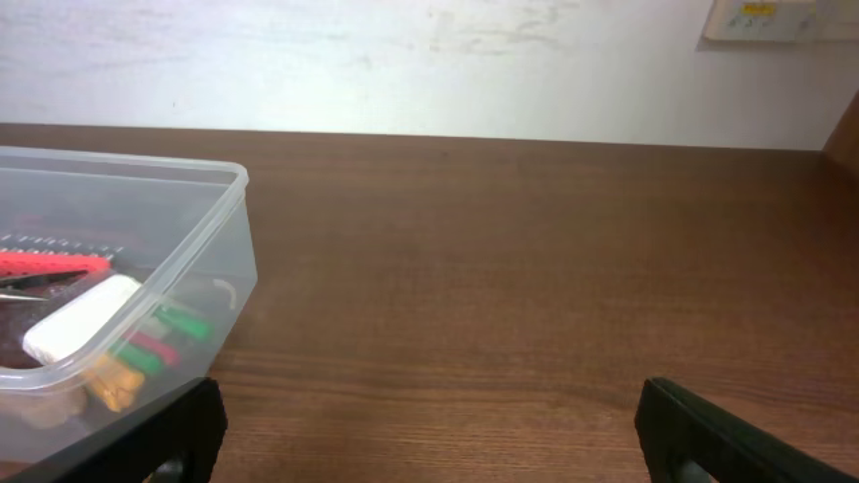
1. What's the remaining forward stroke to the container located at (141, 212)?
A: 12cm
B: 24cm
B: 24cm
2. Which way is the container located at (141, 212) from the fingertips, left or right, and how far?
A: left 22cm
B: right 22cm
A: left 22cm
